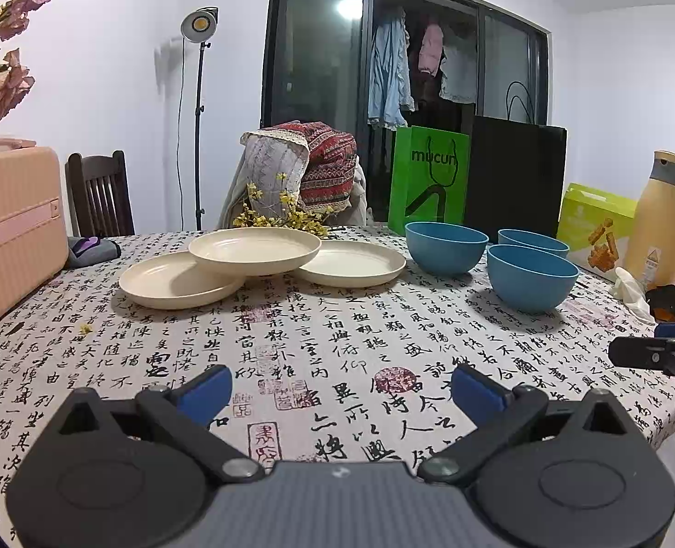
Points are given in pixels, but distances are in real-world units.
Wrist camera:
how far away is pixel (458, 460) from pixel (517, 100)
11 ft
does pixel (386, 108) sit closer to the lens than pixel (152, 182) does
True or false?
false
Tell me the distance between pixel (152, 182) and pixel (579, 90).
11 ft
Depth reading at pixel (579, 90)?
7 ft
